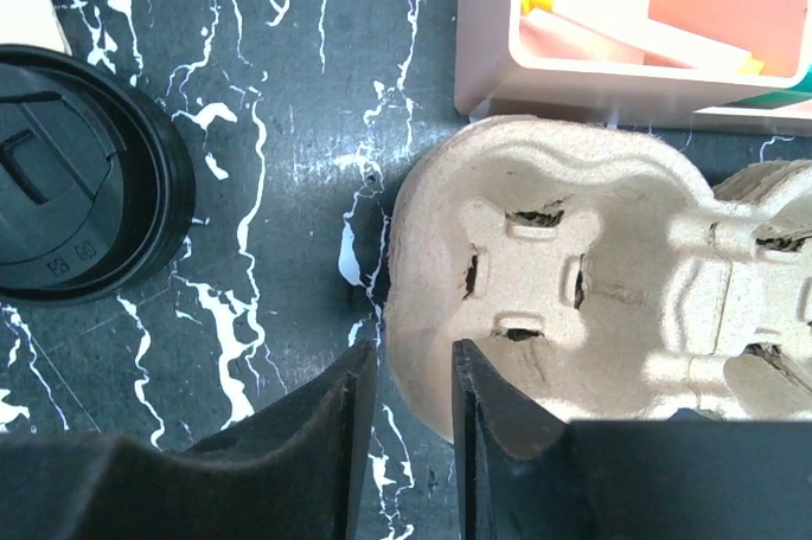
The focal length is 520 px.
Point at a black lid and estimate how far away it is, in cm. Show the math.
Location: (53, 180)
Edges: (64, 56), (64, 300)
Size in the image = 300 − 56 = 244 px
Real size ≈ 8.3 cm
Depth = focal length × real size / size in the image = 520 × 8.3 / 244 = 17.7 cm
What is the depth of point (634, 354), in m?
0.183
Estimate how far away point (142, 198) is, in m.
0.176
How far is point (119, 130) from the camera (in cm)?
17.2
